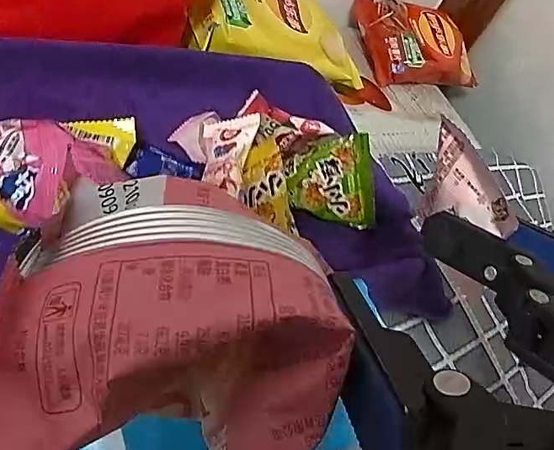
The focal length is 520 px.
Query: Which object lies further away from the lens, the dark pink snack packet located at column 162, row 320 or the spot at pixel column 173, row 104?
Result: The spot at pixel column 173, row 104
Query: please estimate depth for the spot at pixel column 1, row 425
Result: Approximately 7.0 cm
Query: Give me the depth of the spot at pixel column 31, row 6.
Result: Approximately 29.9 cm
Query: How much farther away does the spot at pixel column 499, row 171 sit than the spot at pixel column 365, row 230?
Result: Approximately 18.7 cm
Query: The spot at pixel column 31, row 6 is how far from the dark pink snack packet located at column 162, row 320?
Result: Approximately 30.8 cm
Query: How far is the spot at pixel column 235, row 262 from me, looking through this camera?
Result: Approximately 9.3 cm
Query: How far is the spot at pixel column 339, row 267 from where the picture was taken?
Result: Approximately 36.4 cm
